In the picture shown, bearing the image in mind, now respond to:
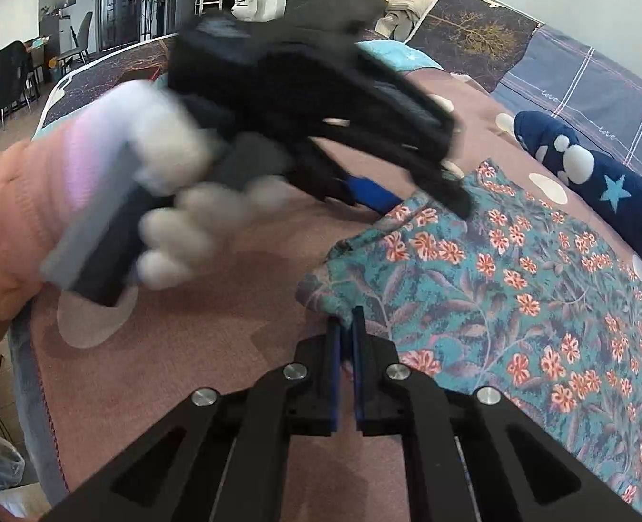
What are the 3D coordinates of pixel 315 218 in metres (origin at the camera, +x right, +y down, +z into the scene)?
(-0.004, -0.028, 0.196)

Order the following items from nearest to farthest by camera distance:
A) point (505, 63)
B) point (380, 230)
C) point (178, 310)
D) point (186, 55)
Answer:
point (186, 55) < point (178, 310) < point (380, 230) < point (505, 63)

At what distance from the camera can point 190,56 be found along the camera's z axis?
0.085 metres

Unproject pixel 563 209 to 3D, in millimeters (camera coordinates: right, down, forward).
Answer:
(298, -58, 264)

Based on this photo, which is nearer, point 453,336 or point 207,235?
point 207,235

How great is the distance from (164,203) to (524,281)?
209 millimetres

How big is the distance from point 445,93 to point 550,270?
0.546m

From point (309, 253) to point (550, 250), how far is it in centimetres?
19.6

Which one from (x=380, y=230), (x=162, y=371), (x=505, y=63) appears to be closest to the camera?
(x=162, y=371)

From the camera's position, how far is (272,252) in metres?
0.173

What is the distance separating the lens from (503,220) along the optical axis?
7.66 inches

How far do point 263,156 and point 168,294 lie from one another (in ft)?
0.306

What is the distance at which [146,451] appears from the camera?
1.90 inches

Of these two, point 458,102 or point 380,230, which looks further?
point 458,102

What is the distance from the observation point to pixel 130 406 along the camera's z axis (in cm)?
10.3

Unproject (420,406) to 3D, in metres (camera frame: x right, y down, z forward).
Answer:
(0.024, 0.037, 0.065)

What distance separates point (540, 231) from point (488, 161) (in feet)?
0.358

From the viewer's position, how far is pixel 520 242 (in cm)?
18.4

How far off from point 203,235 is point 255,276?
2.28 inches

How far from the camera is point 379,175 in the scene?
0.798ft

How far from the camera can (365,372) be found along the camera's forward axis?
0.270ft

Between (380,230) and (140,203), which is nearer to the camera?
(140,203)

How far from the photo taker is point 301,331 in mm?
142
